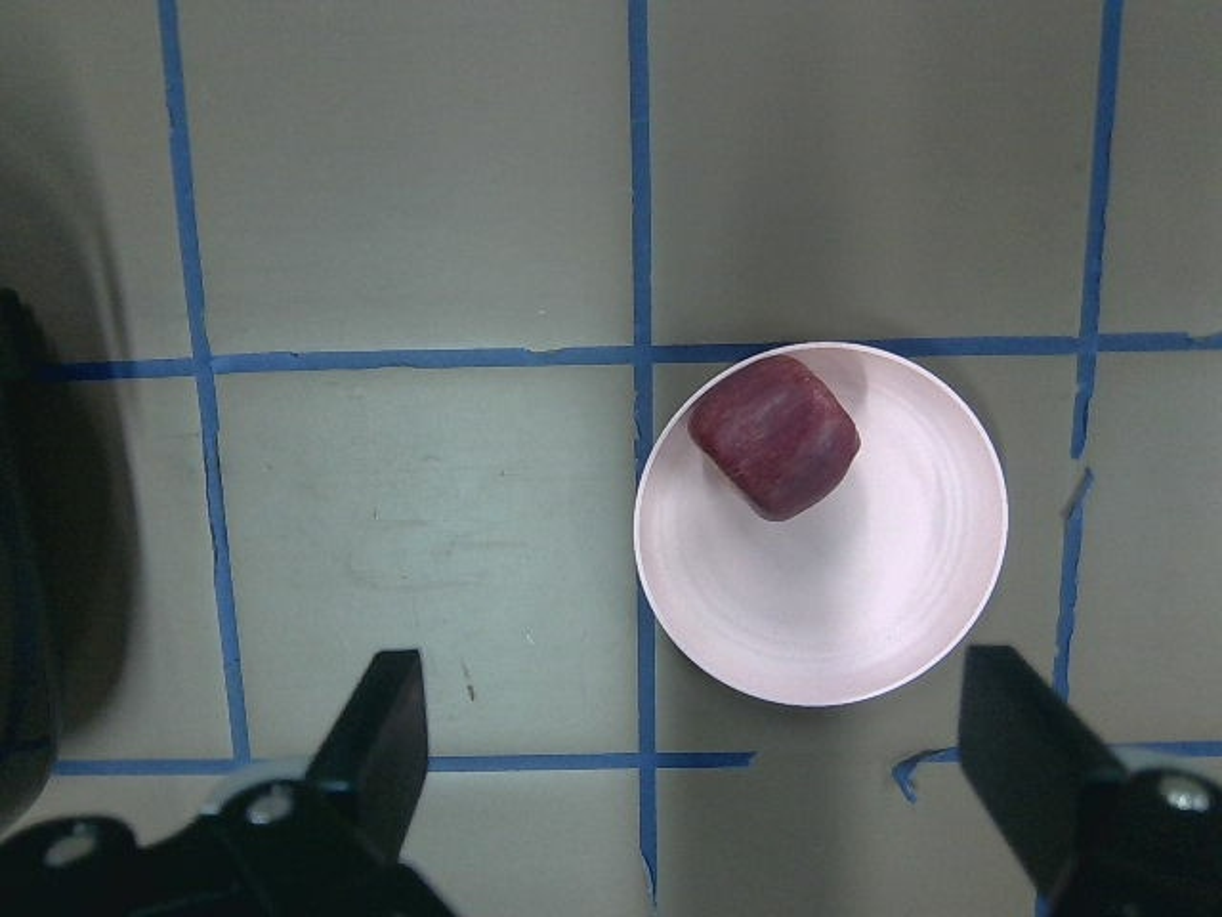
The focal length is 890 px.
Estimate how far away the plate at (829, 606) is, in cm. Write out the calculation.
Actual size ≈ 19.6 cm
Edge pixels: (654, 607), (989, 439)
Size in pixels = √((989 − 654)² + (607 − 439)²) = 375 px
Distance from the camera = focal length × actual size ÷ size in pixels = 890 × 19.6 ÷ 375 = 46.5 cm
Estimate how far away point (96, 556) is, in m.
0.502
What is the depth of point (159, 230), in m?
0.469
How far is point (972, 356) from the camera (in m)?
0.480
